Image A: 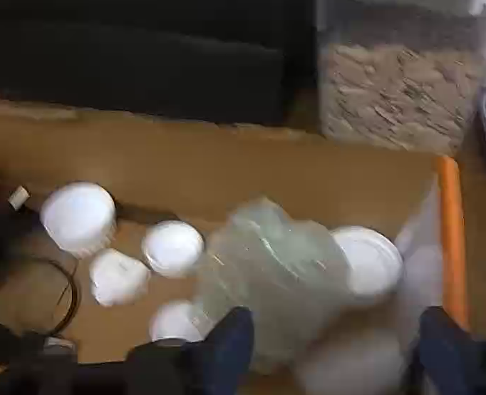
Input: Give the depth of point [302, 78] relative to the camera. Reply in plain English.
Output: The camera sees point [302, 78] at a depth of 0.356 metres.
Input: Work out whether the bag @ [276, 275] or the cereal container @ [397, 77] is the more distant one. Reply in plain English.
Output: Between the bag @ [276, 275] and the cereal container @ [397, 77], the one lying at greater depth is the cereal container.
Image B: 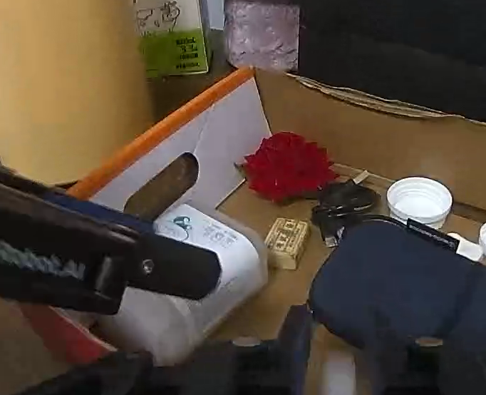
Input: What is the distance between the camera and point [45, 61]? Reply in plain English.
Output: Point [45, 61] has a depth from the camera of 0.345 metres.
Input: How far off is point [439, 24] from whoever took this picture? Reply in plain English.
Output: The camera sees point [439, 24] at a depth of 0.375 metres.
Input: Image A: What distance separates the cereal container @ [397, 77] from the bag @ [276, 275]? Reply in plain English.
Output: Measured point to point, the cereal container @ [397, 77] and the bag @ [276, 275] are 0.155 metres apart.
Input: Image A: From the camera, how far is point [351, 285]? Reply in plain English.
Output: The depth at point [351, 285] is 0.236 metres.
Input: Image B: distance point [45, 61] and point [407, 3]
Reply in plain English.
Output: The segment joining point [45, 61] and point [407, 3] has a length of 0.275 metres.
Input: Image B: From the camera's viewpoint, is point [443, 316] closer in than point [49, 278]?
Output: no
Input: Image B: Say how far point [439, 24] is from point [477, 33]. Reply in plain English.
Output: The distance of point [439, 24] from point [477, 33] is about 0.032 metres.
